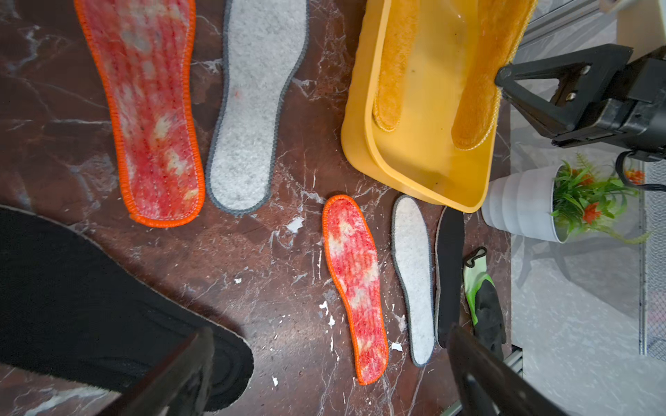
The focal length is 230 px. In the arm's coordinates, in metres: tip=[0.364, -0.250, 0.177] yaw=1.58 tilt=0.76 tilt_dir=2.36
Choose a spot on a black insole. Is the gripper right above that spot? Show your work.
Black insole: at (88, 327)
Going straight down, the gripper lands at: (239, 267)
Gap right in the picture ≈ -0.103 m
Gap up in the picture ≈ -0.027 m
Picture right, in the arm's axes = (cos(yaw), sin(yaw)) = (cos(1.58), sin(1.58)) = (-0.009, 1.000)
Picture up, in the arm's axes = (-sin(yaw), cos(yaw)) = (-1.000, -0.009)
Move = gap right * picture right + gap up * picture up = -0.103 * (-0.009, 1.000) + (-0.027) * (-1.000, -0.009) = (0.028, -0.103) m
Goal = tip + move = (0.364, -0.250) + (0.028, -0.103) = (0.392, -0.353) m
Distance to move = sqrt(0.028^2 + (-0.103)^2) = 0.107 m
Lined up (within 0.02 m)? 0.107 >= 0.02, so no
